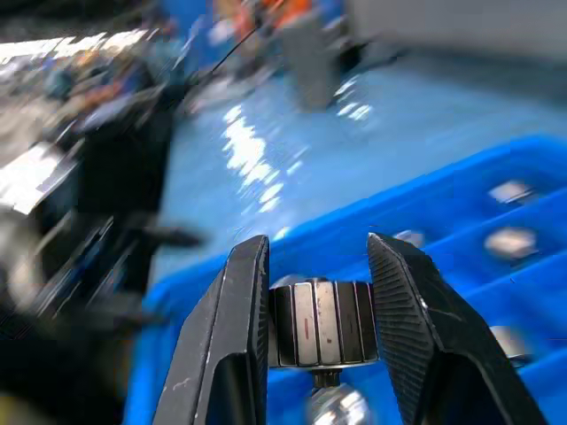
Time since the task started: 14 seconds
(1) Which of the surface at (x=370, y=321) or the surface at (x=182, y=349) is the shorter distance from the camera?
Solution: The surface at (x=182, y=349) sits closer.
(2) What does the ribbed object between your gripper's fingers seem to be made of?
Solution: It seems to be made of shiny metal.
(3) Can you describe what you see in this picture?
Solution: My two dark gripper fingers are around a shiny, ribbed object above a blue divided bin holding a few blurry silvery items, with a glossy light-blue surface and blurred clutter behind.
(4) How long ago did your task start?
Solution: My task started 14 seconds ago.
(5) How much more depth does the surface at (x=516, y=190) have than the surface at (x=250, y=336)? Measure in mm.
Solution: My estimate is 210 millimeters.
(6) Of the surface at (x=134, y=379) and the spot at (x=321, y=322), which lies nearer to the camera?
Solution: The spot at (x=321, y=322), it seems.
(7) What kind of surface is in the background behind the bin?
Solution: A shiny, light-blue surface
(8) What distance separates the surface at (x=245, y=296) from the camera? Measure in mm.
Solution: 70 millimeters.
